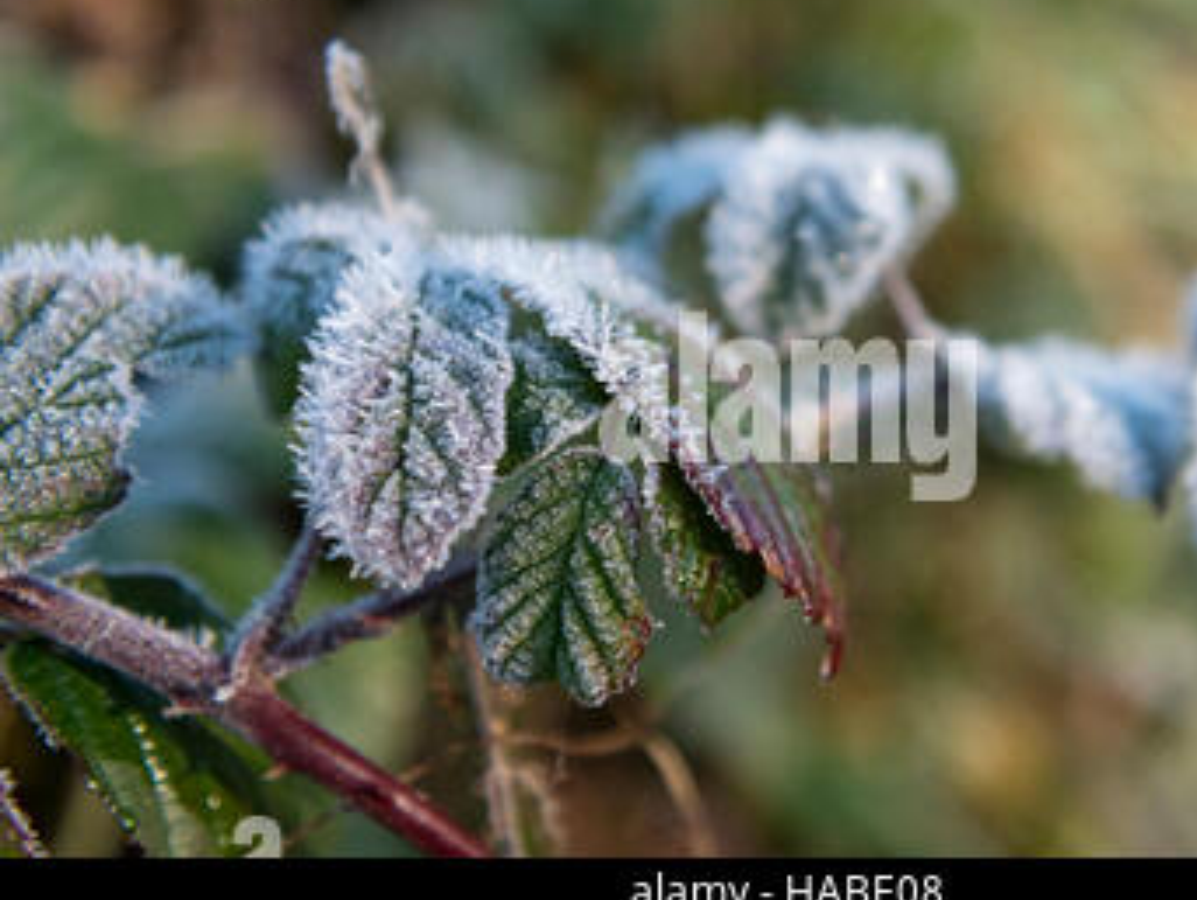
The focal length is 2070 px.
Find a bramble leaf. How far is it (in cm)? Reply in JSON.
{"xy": [404, 414], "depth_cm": 23.7}
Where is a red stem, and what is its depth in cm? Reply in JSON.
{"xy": [348, 772], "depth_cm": 25.9}
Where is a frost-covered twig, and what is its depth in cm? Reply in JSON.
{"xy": [362, 120], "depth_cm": 28.4}
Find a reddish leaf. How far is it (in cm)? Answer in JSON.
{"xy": [782, 534], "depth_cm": 24.5}
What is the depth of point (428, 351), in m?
0.241
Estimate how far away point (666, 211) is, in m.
0.319
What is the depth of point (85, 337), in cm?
25.5
